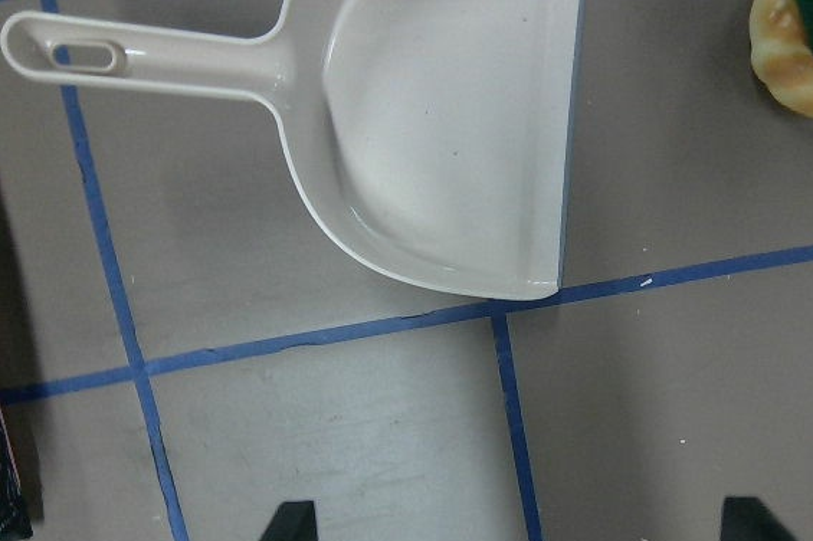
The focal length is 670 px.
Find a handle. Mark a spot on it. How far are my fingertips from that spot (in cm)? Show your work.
Where the fingertips would meet: pixel (519, 505), depth ~ 15.9 cm
Handle: pixel (61, 49), depth ~ 34.8 cm
Forward = object depth - fingertip depth = 34.8 - 15.9 = 18.9 cm
Right of the fingertips ~ -22.4 cm
Down from the fingertips ~ -19.1 cm
Total distance = sqrt(forward**2 + right**2 + down**2) = sqrt(18.9**2 + (-22.4)**2 + (-19.1)**2) = 35.0 cm
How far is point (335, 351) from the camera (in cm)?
43.8
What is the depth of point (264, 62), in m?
0.37
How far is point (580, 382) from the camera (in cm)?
44.2
